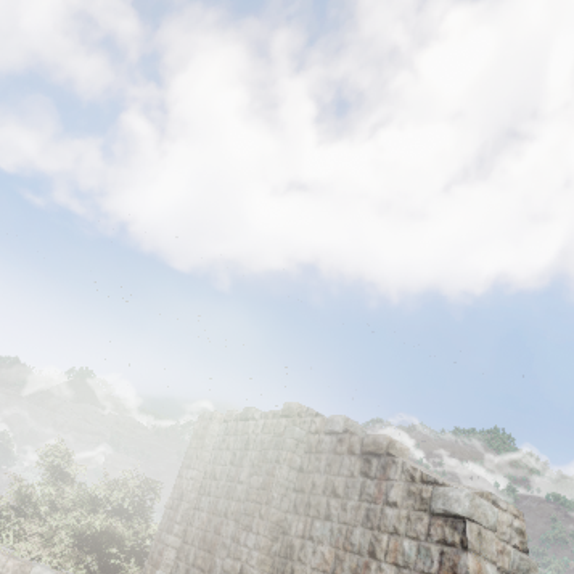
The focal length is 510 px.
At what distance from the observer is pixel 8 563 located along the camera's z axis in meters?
12.8

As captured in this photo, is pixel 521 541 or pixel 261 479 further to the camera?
pixel 261 479

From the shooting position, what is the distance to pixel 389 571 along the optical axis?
9099 mm

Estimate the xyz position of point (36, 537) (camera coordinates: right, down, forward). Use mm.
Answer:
(-9394, 9485, 17950)

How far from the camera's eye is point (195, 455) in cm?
1666

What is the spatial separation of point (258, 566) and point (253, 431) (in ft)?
14.1

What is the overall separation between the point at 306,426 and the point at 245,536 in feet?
9.78

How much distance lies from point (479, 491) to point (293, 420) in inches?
223

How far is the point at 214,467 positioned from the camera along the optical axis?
52.3 ft

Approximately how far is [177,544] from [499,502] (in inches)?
398

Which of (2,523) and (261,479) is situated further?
(2,523)

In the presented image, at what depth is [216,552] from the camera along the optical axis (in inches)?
530

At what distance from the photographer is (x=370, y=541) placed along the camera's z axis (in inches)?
384

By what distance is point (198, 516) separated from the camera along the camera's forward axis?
598 inches

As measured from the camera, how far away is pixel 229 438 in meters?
16.1

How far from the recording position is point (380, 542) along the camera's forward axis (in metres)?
9.57

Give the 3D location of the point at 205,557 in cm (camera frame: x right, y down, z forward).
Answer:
(-234, 753, 1379)

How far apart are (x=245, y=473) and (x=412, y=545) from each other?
6327 mm

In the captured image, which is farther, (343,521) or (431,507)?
(343,521)

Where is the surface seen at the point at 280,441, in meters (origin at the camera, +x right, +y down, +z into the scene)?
(-0.27, 4.04, 13.04)

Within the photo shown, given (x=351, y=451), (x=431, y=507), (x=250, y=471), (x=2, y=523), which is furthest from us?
(x=2, y=523)

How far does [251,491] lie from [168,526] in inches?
184

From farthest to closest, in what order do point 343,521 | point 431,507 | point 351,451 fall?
point 351,451
point 343,521
point 431,507
